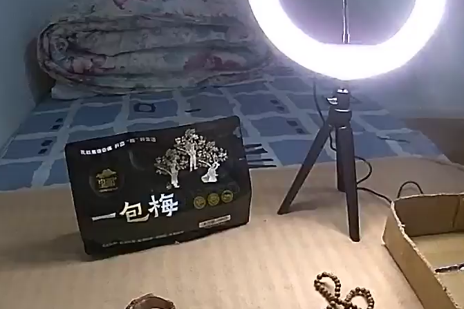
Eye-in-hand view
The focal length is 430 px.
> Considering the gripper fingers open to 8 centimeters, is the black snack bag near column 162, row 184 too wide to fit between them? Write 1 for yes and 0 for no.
1
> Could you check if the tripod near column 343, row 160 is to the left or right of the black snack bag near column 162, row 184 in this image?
right
